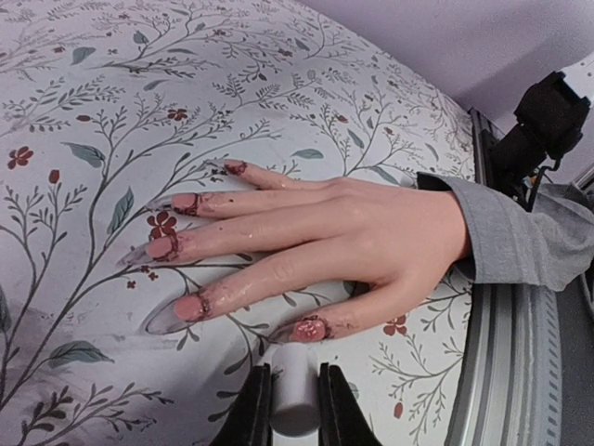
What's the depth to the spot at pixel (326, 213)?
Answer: About 149 mm
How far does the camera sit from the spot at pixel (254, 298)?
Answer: About 123 mm
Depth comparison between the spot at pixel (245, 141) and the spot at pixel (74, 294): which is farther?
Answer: The spot at pixel (245, 141)
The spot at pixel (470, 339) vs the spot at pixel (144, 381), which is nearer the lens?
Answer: The spot at pixel (144, 381)
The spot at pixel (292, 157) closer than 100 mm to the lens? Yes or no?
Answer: No
